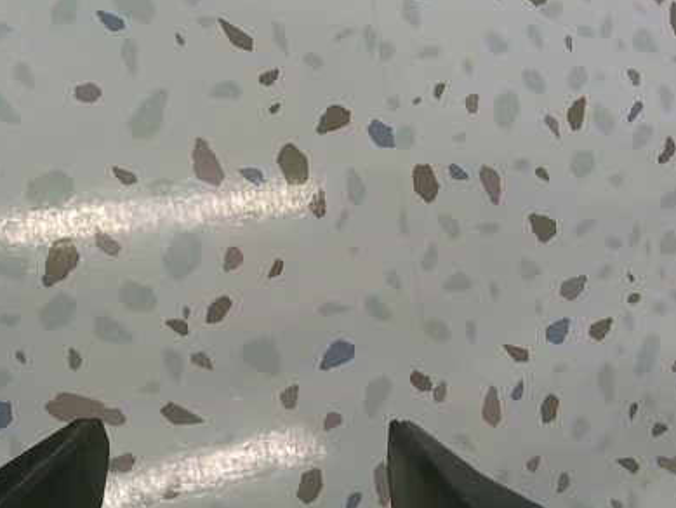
The spot at (66, 308) appears at a camera distance of 25.8 centimetres.
Comparing the spot at (233, 30) and the spot at (449, 463), the more distant object is the spot at (233, 30).
The range from the camera to the spot at (110, 106) is 27.4 centimetres.
In camera coordinates, the spot at (657, 277) has a depth of 41.5 centimetres.
Measured point to point, the spot at (110, 106) and the spot at (233, 30) are 6.6 centimetres apart.
From the spot at (6, 333) to the spot at (449, 463) it is 19.6 centimetres.
The spot at (103, 294) appears at a camera distance of 26.5 centimetres.
Along the camera's viewing axis, the spot at (6, 333) is 24.7 centimetres out.
